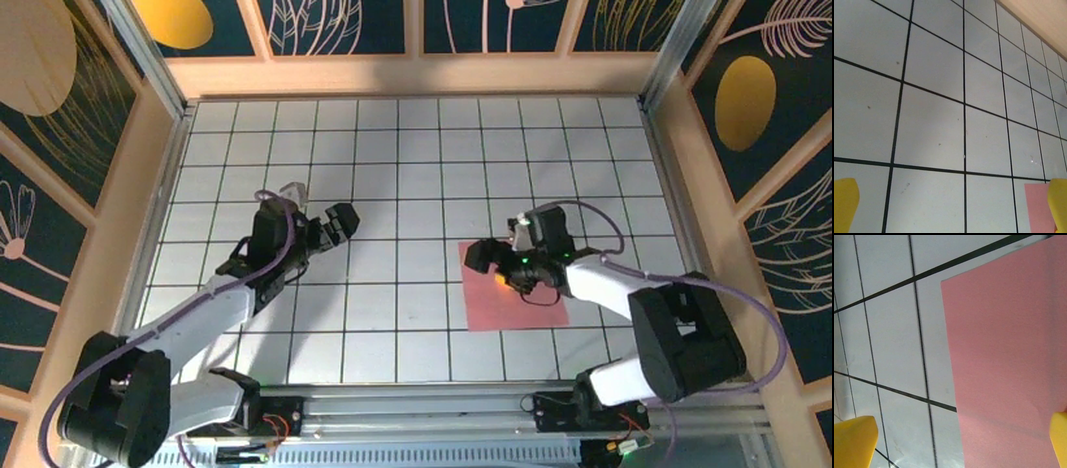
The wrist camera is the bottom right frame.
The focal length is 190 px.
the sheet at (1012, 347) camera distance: 0.101 metres.
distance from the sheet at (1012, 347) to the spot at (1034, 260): 0.042 metres.
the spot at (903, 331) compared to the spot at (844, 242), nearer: The spot at (903, 331).
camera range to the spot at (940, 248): 0.126 metres.
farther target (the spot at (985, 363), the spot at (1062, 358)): The spot at (985, 363).
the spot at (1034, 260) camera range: 0.087 metres.
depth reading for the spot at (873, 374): 0.237 metres.
